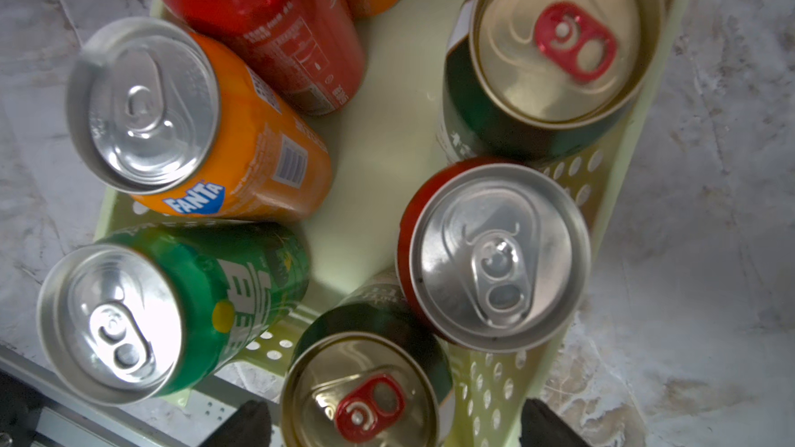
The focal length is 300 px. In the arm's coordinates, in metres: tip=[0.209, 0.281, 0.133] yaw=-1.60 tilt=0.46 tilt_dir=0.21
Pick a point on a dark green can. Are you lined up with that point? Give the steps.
Dark green can: pixel (362, 414)
Going straight down, the gripper lands at: (398, 408)
Gap right in the picture: about -0.012 m
Gap up in the picture: about -0.002 m
Picture right, in the arm's axes = (cos(yaw), sin(yaw)) = (cos(-1.60), sin(-1.60)) = (-0.029, -1.000)
Picture up, in the arm's axes = (-sin(yaw), cos(yaw)) = (1.000, -0.029)
Move = gap right * picture right + gap up * picture up = -0.012 * (-0.029, -1.000) + (-0.002) * (1.000, -0.029) = (-0.002, 0.012) m
New position = tip + move = (0.209, 0.281) + (-0.002, 0.012) = (0.207, 0.293) m
Distance to move = sqrt((-0.002)^2 + 0.012^2) = 0.012 m
Lined up (within 0.02 m)? 0.012 < 0.02, so yes
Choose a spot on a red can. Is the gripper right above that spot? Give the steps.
Red can: pixel (498, 254)
Going straight down, the gripper lands at: (398, 408)
Gap right in the picture: about 0.031 m
Gap up in the picture: about 0.048 m
Picture right, in the arm's axes = (cos(yaw), sin(yaw)) = (cos(-1.60), sin(-1.60)) = (-0.029, -1.000)
Picture up, in the arm's axes = (-sin(yaw), cos(yaw)) = (1.000, -0.029)
Move = gap right * picture right + gap up * picture up = 0.031 * (-0.029, -1.000) + 0.048 * (1.000, -0.029) = (0.047, -0.032) m
New position = tip + move = (0.209, 0.281) + (0.047, -0.032) = (0.256, 0.249) m
Distance to move = sqrt(0.047^2 + (-0.032)^2) = 0.057 m
Lined up (within 0.02 m)? 0.057 >= 0.02, so no
